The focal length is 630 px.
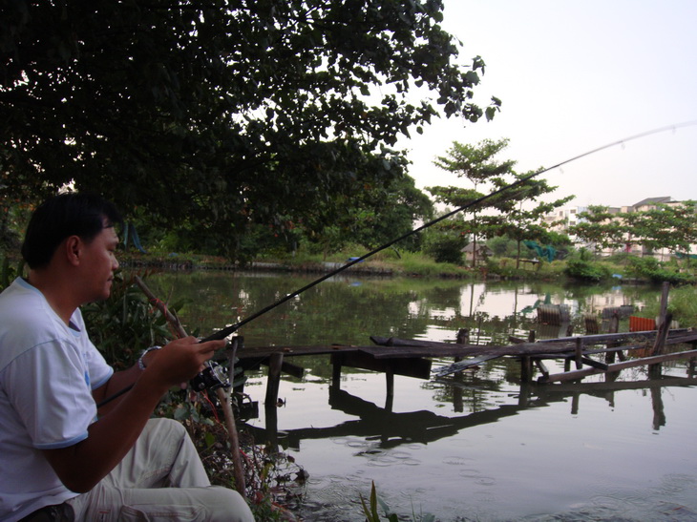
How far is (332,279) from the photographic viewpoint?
33562 millimetres

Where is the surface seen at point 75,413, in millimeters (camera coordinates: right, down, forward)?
(-667, 374, 1550)

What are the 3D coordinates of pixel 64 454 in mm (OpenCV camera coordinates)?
(-695, 475, 1552)

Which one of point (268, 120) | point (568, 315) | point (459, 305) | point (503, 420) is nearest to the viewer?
point (268, 120)

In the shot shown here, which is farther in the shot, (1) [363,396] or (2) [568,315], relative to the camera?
(2) [568,315]

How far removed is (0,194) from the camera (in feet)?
27.8

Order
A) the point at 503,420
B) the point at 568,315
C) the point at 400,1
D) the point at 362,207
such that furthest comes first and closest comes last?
1. the point at 568,315
2. the point at 503,420
3. the point at 362,207
4. the point at 400,1

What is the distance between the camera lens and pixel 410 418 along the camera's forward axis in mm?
7441

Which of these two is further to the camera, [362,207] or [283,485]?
[362,207]

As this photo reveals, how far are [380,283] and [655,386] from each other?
70.7ft

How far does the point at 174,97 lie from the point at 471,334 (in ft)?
38.8

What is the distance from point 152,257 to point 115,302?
3036cm

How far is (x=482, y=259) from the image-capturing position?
41969mm

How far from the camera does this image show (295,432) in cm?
661

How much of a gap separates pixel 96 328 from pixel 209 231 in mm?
1469

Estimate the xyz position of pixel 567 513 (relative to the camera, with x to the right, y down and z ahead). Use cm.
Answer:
(165, 190, 476)

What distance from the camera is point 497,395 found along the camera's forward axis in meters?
8.79

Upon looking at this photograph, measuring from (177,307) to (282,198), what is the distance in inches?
46.1

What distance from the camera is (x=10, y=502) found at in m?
1.58

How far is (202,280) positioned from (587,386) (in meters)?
19.2

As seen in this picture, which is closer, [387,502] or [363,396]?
[387,502]

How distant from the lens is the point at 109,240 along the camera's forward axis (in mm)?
1849

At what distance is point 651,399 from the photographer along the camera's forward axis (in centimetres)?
907
